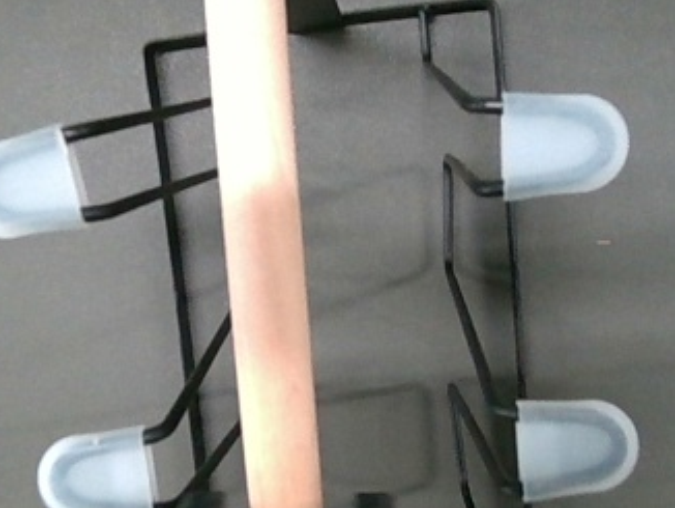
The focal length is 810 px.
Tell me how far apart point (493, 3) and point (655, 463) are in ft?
0.624

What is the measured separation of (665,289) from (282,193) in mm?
225

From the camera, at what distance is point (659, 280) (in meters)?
0.308

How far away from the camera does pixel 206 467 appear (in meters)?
0.319

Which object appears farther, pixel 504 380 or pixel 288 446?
pixel 504 380

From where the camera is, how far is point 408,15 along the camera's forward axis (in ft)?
0.991

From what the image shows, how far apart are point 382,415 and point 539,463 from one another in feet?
0.524

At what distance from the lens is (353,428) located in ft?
1.055

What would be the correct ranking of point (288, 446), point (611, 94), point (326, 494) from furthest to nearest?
1. point (326, 494)
2. point (611, 94)
3. point (288, 446)

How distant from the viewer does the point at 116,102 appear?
0.312 metres

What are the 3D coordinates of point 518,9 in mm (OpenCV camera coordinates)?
(67, -91, 300)

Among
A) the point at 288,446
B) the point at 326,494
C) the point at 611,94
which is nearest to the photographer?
the point at 288,446

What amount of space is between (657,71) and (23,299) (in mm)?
262

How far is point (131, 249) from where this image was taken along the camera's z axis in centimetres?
31.9

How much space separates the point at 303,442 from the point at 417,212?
0.600 ft

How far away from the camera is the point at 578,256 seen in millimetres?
309

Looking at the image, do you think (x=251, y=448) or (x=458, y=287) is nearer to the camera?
(x=251, y=448)

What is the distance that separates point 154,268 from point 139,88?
0.070m

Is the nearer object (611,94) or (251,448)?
(251,448)

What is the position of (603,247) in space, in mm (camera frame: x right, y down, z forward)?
(102, -2, 308)

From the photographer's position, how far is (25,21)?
311 mm

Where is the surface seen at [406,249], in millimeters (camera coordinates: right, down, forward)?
(27, -1, 312)

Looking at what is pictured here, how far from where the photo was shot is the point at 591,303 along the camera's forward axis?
0.311m
